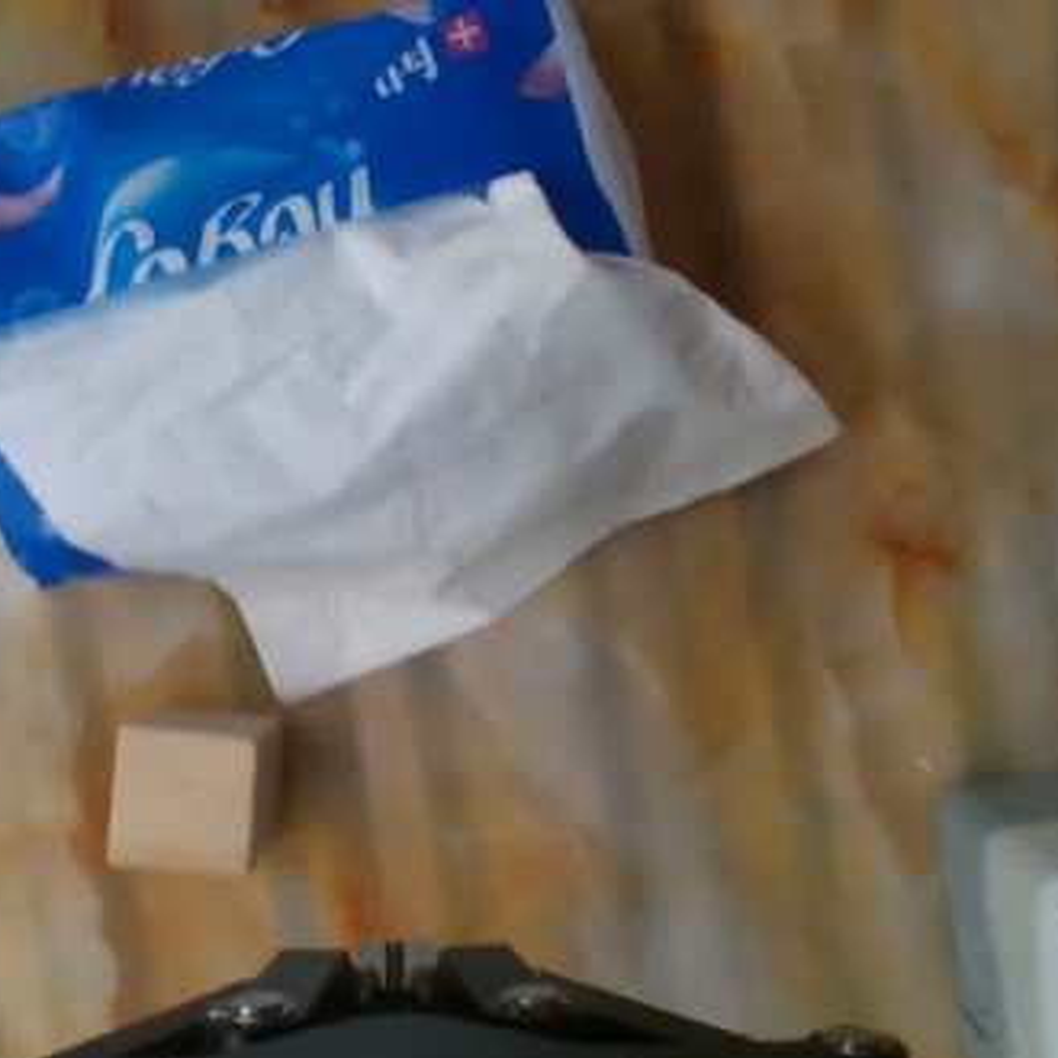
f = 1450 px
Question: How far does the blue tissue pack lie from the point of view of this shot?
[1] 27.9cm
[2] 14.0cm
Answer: 1

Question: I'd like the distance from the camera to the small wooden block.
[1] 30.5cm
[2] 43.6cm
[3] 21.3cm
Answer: 1

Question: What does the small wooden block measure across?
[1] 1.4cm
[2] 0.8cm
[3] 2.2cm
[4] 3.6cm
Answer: 4

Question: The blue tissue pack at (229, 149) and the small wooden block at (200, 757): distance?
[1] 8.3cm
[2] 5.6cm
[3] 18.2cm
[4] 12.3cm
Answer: 4

